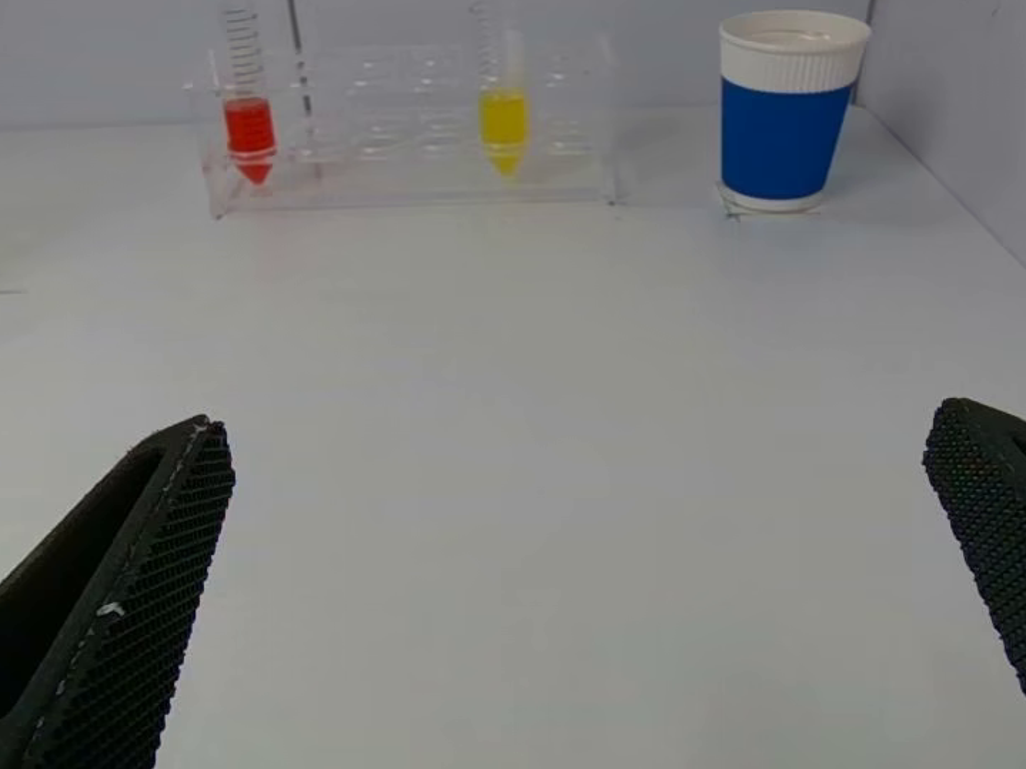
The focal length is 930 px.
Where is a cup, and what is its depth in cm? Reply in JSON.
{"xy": [789, 47], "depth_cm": 46.0}
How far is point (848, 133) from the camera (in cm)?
61.8
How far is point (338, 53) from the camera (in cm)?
65.1
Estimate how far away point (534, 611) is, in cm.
29.1
